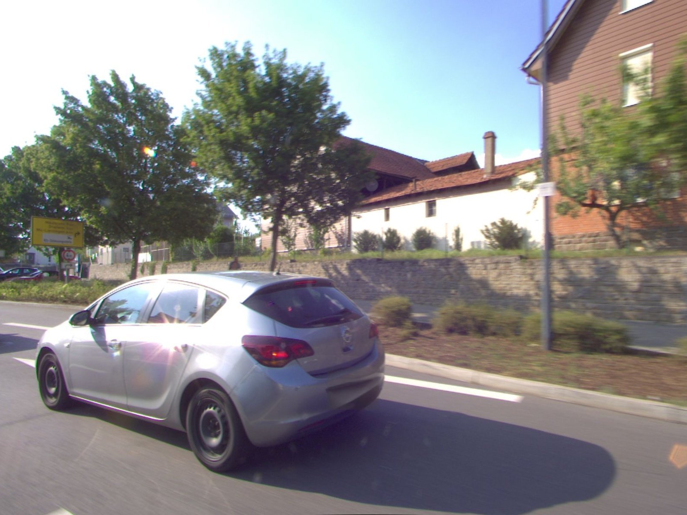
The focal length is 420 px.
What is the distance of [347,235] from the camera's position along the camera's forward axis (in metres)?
24.5

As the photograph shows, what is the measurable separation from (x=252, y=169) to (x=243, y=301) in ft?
23.4

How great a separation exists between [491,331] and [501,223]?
9567mm

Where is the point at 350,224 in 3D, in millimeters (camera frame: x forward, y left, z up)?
(24424, -424, 1820)

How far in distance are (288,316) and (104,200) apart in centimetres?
1681

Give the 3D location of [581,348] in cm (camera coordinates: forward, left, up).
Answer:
(624, -365, -134)

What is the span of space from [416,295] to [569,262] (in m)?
5.69

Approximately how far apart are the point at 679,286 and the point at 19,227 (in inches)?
1117

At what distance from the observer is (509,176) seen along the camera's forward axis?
16745 millimetres

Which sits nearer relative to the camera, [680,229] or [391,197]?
[680,229]

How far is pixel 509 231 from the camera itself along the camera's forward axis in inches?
635

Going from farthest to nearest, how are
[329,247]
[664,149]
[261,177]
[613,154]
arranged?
[329,247] → [261,177] → [613,154] → [664,149]

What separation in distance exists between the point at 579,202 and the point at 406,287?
264 inches

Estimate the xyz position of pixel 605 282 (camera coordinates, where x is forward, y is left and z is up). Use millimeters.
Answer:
(10886, -7013, -641)

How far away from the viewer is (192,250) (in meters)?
37.0

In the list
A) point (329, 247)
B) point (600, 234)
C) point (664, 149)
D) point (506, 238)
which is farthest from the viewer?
point (329, 247)

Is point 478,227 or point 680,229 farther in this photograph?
point 478,227

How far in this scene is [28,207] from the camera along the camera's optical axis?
22573mm

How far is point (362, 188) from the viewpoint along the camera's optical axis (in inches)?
459

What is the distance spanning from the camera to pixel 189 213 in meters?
17.3

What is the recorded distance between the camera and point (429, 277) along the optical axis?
1542cm

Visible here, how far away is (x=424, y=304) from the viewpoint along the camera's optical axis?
1532 centimetres

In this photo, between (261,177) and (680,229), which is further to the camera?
(680,229)
